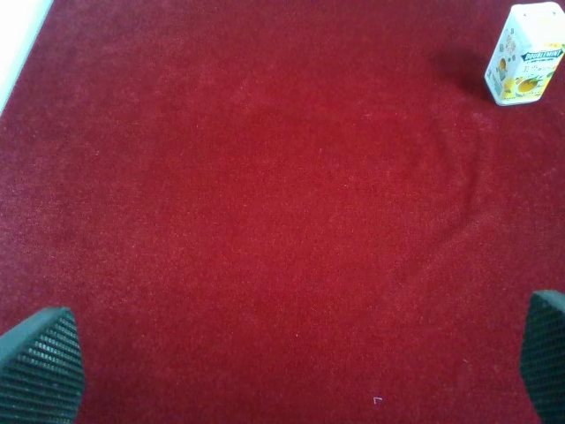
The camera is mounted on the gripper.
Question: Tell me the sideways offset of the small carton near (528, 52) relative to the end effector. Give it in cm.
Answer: right 19.7 cm

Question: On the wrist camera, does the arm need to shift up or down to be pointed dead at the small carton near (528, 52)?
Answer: up

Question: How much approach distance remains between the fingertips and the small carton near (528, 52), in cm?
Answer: roughly 35.3 cm

